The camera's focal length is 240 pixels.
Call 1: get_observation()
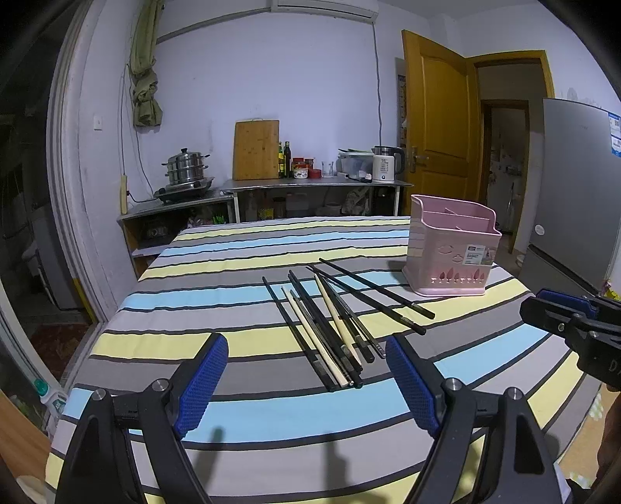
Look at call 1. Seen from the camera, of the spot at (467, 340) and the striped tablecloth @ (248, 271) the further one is the striped tablecloth @ (248, 271).
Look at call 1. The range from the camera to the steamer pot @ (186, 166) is 119 centimeters.
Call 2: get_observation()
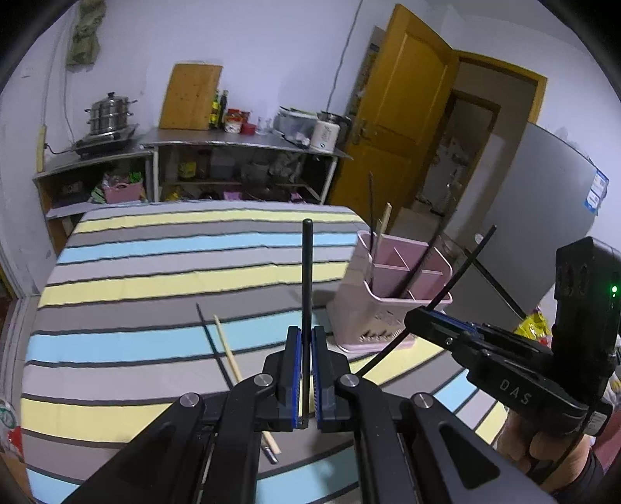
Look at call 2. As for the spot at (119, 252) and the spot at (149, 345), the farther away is the spot at (119, 252).
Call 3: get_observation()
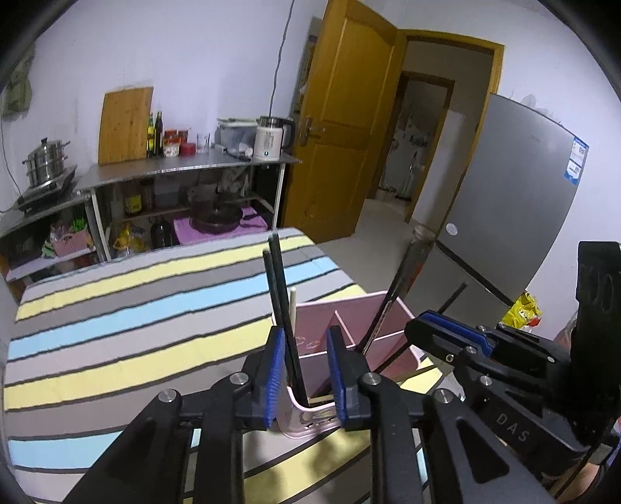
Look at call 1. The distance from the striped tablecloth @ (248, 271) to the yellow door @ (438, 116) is 177 centimeters.
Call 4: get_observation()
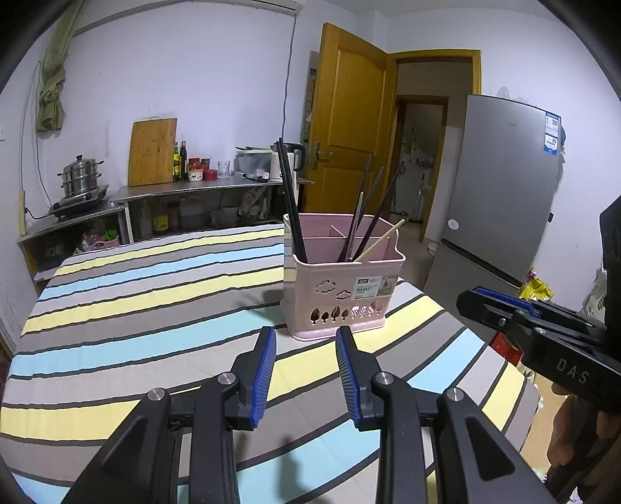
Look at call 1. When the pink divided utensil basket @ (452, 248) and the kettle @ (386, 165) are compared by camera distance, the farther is the kettle.
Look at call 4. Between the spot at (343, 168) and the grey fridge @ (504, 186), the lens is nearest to the grey fridge @ (504, 186).
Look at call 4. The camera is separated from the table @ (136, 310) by 30 centimeters.
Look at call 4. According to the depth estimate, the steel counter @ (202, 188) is 108 centimeters from the camera.
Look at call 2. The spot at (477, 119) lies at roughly 211 centimeters from the camera.
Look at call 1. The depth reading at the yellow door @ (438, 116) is 127 centimeters.
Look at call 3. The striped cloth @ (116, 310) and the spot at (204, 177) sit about 125 centimeters from each other.
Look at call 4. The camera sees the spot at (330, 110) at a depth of 135 centimeters.
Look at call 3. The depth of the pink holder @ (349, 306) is 26 centimeters.
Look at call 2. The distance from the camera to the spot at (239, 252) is 43 centimeters.
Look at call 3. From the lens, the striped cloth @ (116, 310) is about 31 centimeters away.
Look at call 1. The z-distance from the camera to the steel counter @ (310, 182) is 136 centimeters.
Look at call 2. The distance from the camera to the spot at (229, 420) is 6 centimeters.
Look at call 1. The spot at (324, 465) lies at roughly 14 centimeters from the camera.
